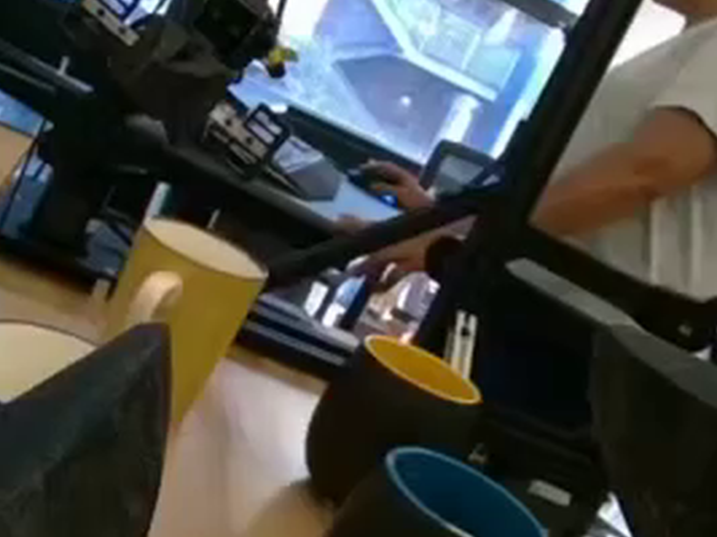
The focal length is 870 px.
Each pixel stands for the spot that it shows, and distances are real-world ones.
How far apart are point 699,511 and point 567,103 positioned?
759mm

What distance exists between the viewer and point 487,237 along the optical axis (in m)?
0.835

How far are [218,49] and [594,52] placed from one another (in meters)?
0.358

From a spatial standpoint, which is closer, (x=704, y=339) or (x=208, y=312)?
(x=208, y=312)

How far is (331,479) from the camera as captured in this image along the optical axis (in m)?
0.602

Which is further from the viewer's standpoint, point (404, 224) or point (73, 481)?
point (404, 224)

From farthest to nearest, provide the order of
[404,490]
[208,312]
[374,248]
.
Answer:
[374,248] > [208,312] > [404,490]

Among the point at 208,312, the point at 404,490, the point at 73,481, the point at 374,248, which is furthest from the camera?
the point at 374,248

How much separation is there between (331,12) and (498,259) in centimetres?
309.6

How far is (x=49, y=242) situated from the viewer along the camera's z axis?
2.458ft

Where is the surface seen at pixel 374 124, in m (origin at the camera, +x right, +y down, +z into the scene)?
(0.065, -0.650, 3.892)

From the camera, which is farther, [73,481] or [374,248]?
[374,248]

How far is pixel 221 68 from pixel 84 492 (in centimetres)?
57.2

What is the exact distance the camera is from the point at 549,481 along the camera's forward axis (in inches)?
36.13

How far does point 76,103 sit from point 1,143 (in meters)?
0.252

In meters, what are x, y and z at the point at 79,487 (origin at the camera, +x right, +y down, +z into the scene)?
(-0.024, 0.019, 0.074)

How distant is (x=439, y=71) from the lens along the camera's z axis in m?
3.893

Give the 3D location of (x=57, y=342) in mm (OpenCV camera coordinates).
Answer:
(-134, 33, 381)

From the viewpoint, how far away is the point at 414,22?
3.812m

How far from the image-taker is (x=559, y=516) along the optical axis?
0.926 meters

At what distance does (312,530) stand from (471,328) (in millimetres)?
332

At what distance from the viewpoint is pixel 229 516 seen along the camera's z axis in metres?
0.531

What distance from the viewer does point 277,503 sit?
579 mm
